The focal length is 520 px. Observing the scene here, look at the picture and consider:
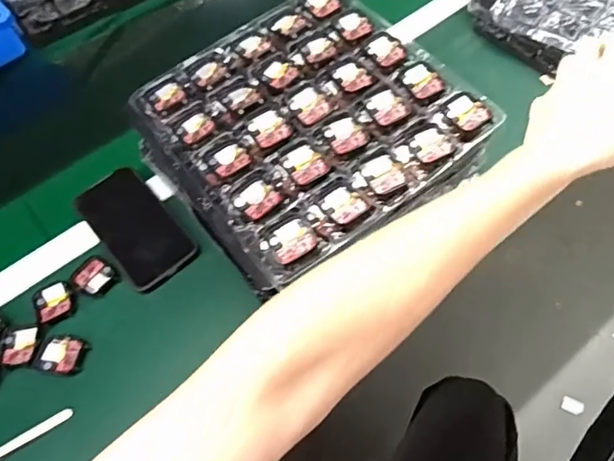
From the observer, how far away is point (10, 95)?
2.926 ft

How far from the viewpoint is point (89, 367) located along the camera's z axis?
22.22 inches

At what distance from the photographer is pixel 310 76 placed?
20.77 inches

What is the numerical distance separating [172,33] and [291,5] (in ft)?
1.618

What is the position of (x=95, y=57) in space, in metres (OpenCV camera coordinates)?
(-0.335, -0.283, 0.902)

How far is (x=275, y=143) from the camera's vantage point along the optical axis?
19.47 inches

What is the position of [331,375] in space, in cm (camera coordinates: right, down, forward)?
(1.7, 8.3, 30.0)

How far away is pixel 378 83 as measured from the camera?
50.8 centimetres

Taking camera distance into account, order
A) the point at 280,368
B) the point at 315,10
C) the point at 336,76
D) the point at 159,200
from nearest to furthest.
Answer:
the point at 280,368 < the point at 336,76 < the point at 315,10 < the point at 159,200

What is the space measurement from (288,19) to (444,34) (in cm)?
24.4

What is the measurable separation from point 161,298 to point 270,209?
20.1 centimetres

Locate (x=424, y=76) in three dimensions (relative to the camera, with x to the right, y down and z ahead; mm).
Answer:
(119, -154, 502)

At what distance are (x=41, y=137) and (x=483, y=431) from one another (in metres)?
0.885

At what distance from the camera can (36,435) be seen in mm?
536

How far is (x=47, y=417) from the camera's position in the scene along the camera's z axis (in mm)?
544

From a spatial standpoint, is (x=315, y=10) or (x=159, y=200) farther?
(x=159, y=200)

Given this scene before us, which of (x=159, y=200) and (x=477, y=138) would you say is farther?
(x=159, y=200)

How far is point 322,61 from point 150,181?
270 mm

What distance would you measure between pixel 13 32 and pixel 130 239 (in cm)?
41.0

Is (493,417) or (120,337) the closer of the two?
(120,337)

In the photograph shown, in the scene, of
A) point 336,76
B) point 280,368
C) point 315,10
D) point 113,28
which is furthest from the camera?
point 113,28

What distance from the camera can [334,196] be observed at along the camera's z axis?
45.4cm

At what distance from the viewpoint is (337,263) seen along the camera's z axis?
0.325 m
